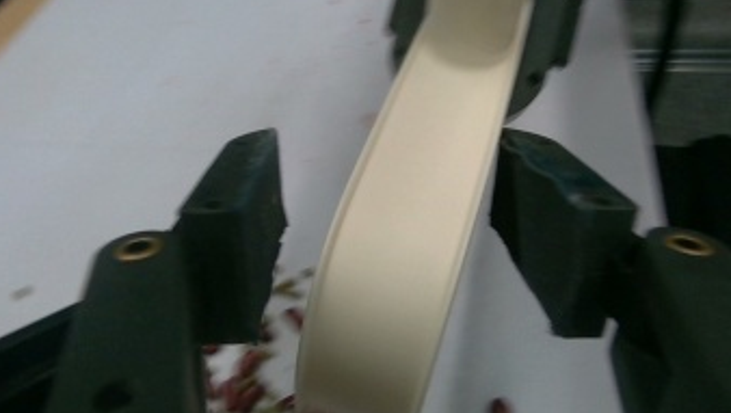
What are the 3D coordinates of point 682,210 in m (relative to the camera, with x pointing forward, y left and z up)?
(0.272, -0.184, -0.002)

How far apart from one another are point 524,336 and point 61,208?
0.903 feet

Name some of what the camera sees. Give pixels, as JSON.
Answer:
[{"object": "brush", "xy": [414, 238]}]

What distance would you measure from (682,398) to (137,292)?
0.248 ft

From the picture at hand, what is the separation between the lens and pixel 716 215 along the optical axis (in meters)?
0.257

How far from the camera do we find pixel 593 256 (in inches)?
3.18

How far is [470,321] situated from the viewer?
0.209 metres

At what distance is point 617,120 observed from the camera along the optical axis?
260mm

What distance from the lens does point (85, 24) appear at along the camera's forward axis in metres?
0.412

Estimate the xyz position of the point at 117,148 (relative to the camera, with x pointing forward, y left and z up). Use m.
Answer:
(0.311, 0.166, 0.039)

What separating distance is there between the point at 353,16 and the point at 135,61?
0.175 metres

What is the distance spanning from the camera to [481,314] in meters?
0.210

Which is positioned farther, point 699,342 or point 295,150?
point 295,150

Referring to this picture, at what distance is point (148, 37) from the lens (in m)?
0.383

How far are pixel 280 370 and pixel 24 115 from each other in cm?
29.5

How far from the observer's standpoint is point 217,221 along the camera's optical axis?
0.080 m

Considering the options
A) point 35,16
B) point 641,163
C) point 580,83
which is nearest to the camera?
point 641,163

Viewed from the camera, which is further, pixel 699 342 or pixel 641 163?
pixel 641 163
